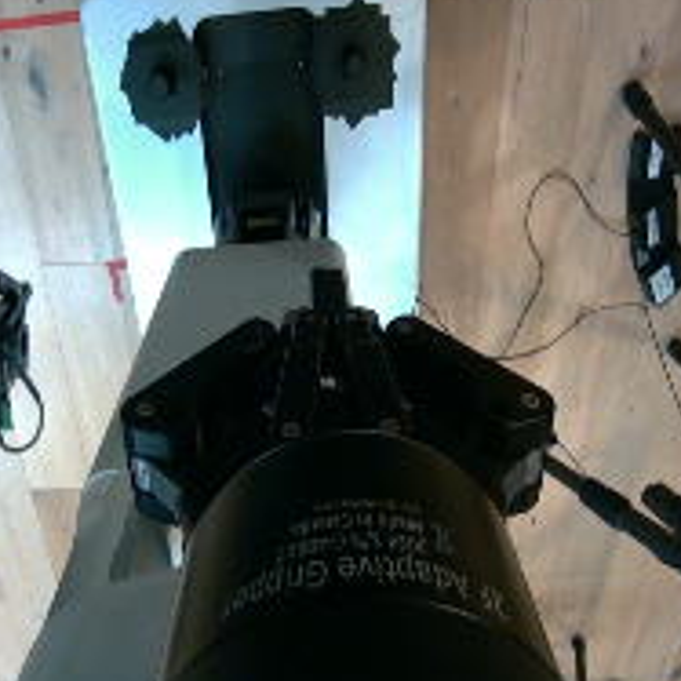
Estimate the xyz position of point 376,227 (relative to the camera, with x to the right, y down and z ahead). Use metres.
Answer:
(0.054, -0.128, 0.757)

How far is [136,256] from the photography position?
2.442ft

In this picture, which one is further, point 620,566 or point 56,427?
point 620,566

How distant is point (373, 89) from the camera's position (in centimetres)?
66.7

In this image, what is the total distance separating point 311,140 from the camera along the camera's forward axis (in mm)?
696

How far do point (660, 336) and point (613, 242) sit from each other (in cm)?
20.6

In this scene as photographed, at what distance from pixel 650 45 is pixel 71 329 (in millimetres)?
1091

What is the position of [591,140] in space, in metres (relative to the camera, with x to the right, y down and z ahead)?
(0.436, -0.262, 0.880)

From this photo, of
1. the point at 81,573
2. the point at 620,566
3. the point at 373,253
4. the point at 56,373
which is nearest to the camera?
the point at 81,573

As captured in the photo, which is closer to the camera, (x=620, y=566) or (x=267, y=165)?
(x=267, y=165)

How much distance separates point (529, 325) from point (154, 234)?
2.364 feet

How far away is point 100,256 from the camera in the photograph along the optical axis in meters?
0.886

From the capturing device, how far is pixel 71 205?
2.776ft

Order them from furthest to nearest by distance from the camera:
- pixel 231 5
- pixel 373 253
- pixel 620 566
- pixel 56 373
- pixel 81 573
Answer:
1. pixel 620 566
2. pixel 56 373
3. pixel 373 253
4. pixel 231 5
5. pixel 81 573

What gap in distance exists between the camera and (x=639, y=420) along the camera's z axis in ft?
3.664

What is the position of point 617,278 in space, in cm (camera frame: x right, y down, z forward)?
(53.2, -9.0, 98.5)

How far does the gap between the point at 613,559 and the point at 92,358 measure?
126.1 centimetres

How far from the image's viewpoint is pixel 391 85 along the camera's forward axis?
2.196 feet

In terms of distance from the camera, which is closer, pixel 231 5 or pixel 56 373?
pixel 231 5

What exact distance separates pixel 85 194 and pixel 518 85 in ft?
2.479

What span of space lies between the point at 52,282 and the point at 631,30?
41.53 inches

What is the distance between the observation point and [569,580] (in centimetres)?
129.2

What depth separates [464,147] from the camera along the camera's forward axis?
2.849 ft
